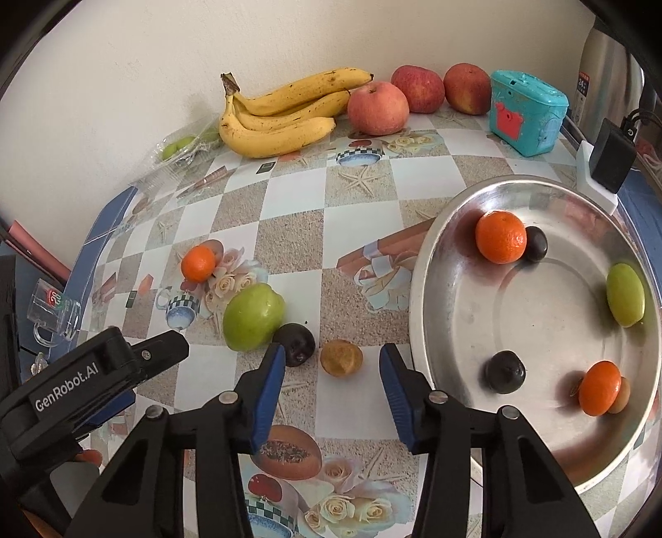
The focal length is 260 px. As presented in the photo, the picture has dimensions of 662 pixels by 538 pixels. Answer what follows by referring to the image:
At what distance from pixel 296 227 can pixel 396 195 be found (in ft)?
0.309

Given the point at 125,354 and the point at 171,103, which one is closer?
the point at 125,354

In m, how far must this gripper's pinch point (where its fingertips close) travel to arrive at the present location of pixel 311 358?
0.045

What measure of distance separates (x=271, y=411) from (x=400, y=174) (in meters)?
0.225

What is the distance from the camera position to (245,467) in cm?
14.1

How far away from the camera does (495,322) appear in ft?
0.474

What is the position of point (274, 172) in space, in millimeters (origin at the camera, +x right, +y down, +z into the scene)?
(-64, -131, 271)

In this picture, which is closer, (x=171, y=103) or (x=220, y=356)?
(x=220, y=356)

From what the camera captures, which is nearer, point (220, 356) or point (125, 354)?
point (125, 354)

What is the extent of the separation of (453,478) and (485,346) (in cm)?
12.2

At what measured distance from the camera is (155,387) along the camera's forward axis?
190 mm

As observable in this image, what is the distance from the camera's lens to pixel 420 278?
0.140m

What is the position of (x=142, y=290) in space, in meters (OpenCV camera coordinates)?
(-0.235, 0.008, 0.256)

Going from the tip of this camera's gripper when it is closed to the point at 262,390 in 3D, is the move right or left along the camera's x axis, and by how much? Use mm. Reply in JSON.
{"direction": "left", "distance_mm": 25}

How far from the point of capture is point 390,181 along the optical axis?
221 mm

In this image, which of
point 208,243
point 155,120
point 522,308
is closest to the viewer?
point 522,308

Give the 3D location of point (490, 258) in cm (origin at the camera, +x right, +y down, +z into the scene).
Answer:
(11.2, -1.8, 15.0)

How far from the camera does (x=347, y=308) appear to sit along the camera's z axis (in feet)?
0.587

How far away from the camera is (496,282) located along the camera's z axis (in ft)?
0.510

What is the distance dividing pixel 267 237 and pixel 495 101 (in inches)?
11.77

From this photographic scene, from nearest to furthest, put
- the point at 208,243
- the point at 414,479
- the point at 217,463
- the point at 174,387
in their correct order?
the point at 217,463 → the point at 414,479 → the point at 174,387 → the point at 208,243

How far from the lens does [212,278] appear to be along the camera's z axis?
0.228m

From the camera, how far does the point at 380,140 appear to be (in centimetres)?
25.7

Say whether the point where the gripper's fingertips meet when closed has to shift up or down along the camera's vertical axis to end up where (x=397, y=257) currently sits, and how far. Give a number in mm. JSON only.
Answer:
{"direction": "up", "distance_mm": 57}

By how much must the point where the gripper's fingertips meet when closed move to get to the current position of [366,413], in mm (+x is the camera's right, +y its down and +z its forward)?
(22, 44, 14)

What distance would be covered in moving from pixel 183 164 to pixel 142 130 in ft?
0.811

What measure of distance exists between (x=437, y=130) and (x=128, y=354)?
34.5cm
